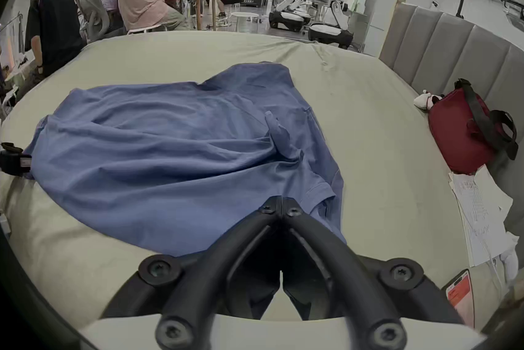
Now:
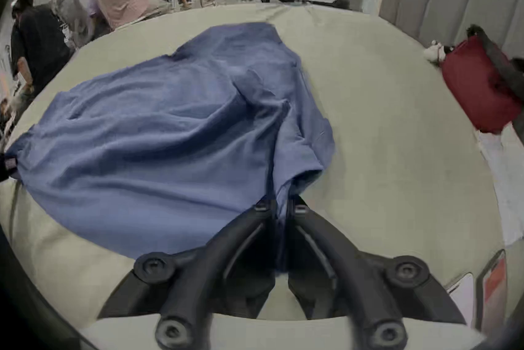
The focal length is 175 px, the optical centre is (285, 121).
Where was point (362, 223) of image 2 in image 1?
[349, 237]
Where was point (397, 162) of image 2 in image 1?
[378, 197]
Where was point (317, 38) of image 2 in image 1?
[324, 85]
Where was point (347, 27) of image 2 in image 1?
[350, 73]
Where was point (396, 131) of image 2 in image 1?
[380, 173]
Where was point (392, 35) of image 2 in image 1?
[389, 81]
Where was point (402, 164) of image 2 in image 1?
[381, 199]
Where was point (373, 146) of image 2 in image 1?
[361, 184]
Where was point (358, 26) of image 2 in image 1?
[360, 71]
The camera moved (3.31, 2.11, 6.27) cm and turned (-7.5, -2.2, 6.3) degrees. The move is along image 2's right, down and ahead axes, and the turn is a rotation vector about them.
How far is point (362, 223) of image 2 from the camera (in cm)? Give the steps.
In image 1: (349, 237)
Lens distortion: too large to triangulate
Estimated depth ≈ 11.6 cm
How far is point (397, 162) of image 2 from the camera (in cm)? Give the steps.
In image 1: (378, 197)
Lens distortion: too large to triangulate
Estimated depth ≈ 15.5 cm
